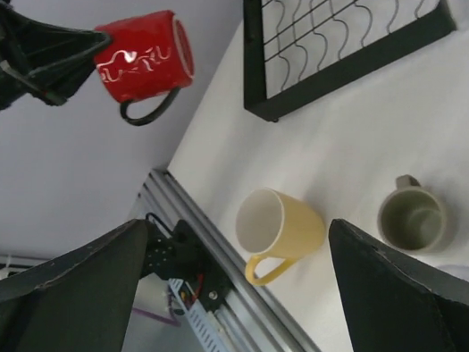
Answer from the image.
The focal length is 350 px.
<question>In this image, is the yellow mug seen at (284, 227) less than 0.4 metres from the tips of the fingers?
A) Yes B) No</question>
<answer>A</answer>
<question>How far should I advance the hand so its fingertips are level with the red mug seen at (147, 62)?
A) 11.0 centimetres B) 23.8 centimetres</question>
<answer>B</answer>
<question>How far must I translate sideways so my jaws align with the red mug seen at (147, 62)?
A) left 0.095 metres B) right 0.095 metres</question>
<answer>A</answer>
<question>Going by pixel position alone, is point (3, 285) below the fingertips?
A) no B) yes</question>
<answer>B</answer>
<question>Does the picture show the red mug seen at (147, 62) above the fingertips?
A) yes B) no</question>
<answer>A</answer>
